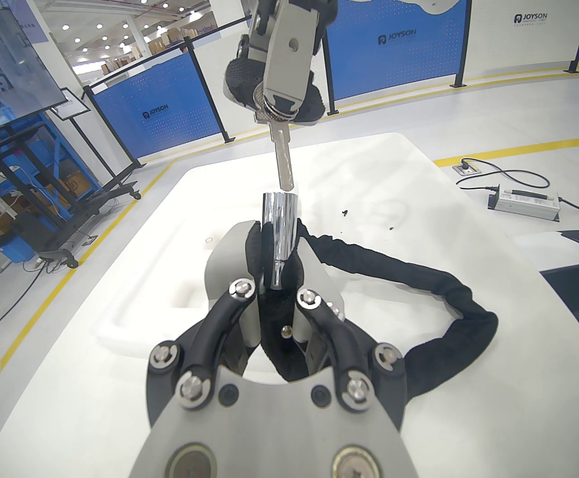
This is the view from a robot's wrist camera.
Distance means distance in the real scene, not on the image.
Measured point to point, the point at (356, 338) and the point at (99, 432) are 27.2cm apart.
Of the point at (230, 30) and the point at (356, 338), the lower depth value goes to the point at (356, 338).
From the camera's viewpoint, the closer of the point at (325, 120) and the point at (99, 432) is the point at (99, 432).
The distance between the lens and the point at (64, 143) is 224.7cm.
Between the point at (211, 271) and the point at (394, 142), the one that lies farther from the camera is the point at (394, 142).
